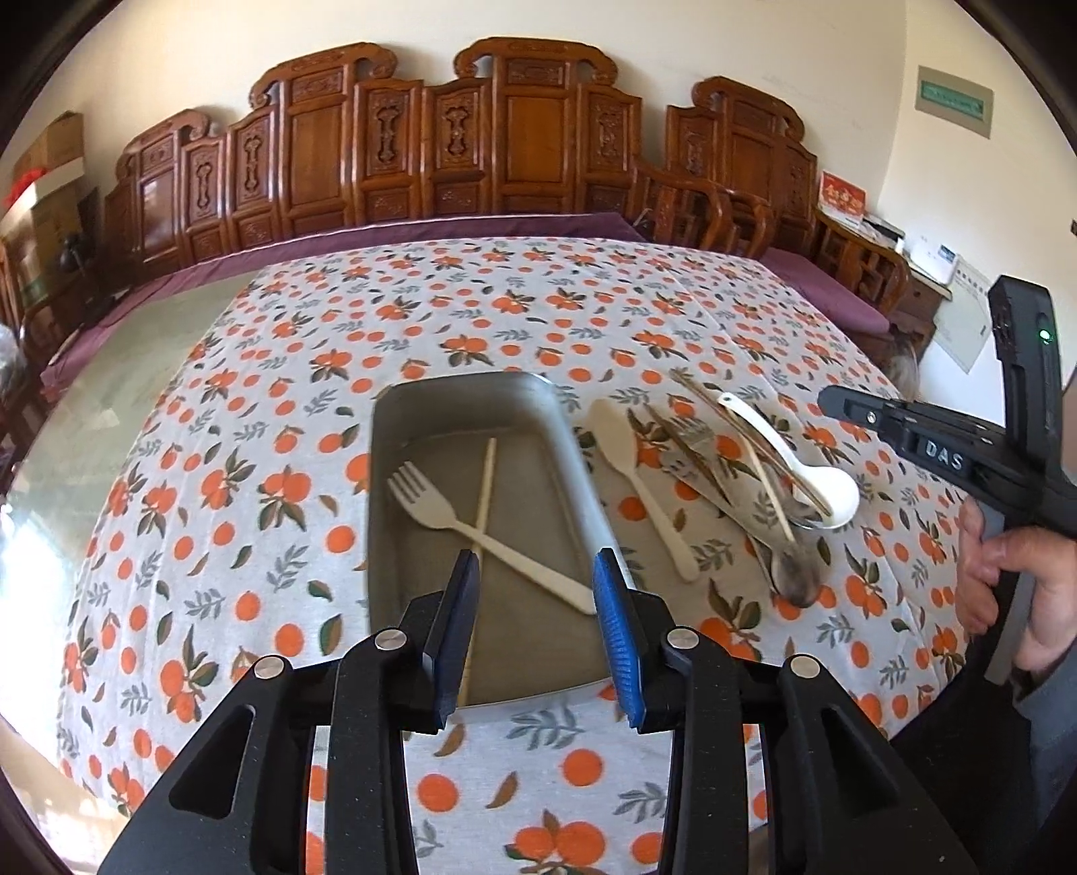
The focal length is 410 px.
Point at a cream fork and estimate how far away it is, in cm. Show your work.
Position in the image: (431, 505)
Endpoints: (391, 476), (587, 614)
Size in the image = √((587 - 391)² + (614 - 476)²) = 240 px
Actual size ≈ 14.5 cm
Depth = focal length × actual size / size in the image = 410 × 14.5 / 240 = 24.8 cm
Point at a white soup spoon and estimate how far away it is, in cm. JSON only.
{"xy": [828, 495], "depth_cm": 27.5}
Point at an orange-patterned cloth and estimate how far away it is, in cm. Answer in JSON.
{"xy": [201, 511], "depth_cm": 24.4}
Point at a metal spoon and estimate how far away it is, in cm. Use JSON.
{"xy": [797, 578], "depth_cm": 24.0}
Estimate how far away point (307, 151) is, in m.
0.895
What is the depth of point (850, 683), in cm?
18.6
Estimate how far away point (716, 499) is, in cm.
28.4
